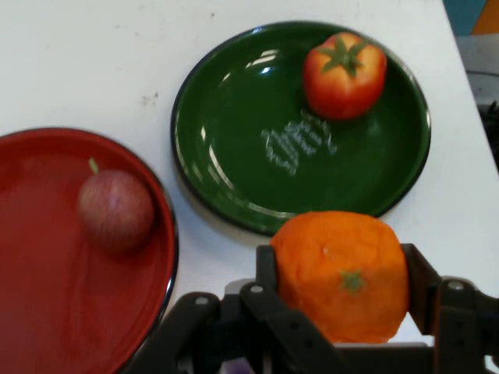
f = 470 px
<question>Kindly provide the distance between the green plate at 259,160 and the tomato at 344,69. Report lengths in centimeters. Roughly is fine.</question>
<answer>11 cm</answer>
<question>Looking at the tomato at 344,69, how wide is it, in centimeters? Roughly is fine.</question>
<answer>7 cm</answer>
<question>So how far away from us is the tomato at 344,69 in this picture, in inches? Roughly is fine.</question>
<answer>15 in</answer>
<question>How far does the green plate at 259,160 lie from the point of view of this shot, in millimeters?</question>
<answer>433 mm</answer>
